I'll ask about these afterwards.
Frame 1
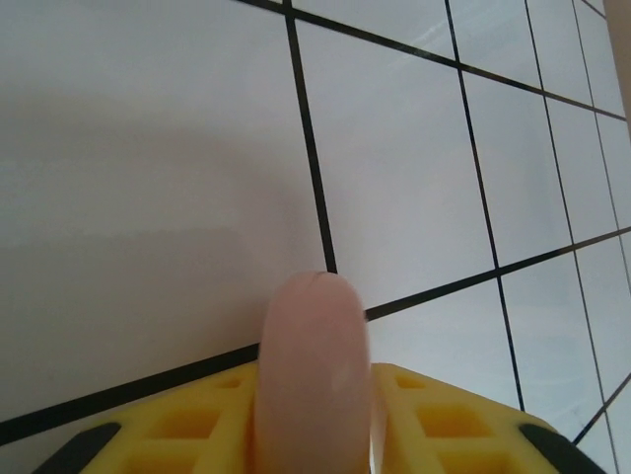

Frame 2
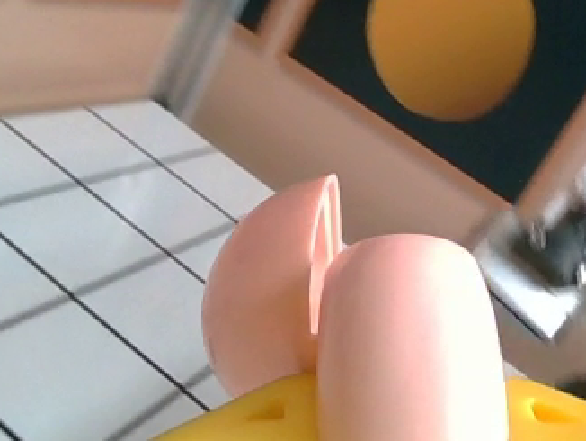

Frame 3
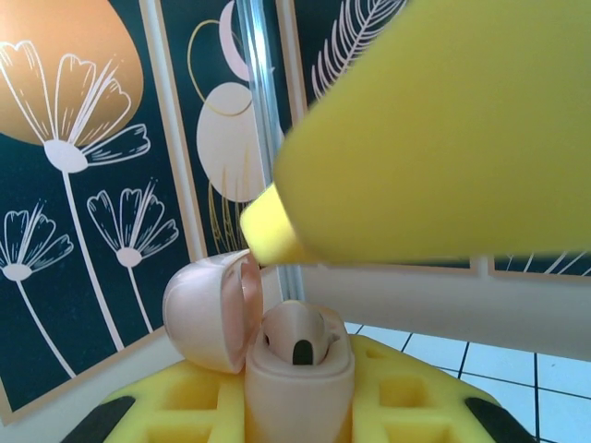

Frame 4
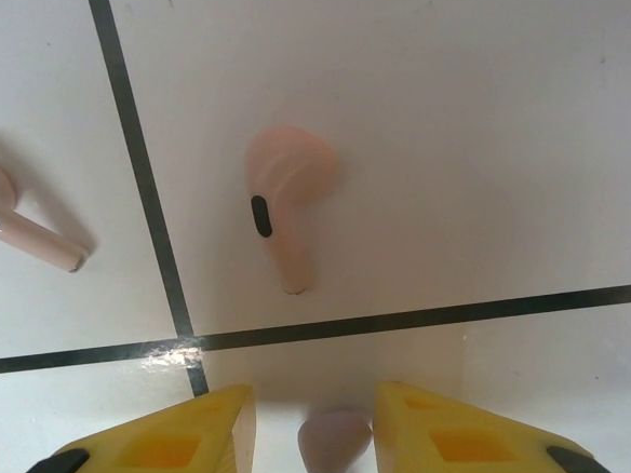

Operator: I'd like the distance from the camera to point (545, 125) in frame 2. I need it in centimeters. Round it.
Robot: 68cm
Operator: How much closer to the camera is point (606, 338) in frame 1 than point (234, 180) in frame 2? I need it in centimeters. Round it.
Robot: 48cm
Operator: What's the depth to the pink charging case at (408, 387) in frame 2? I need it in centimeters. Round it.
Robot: 7cm
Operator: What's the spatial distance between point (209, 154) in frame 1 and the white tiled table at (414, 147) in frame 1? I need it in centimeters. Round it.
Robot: 9cm
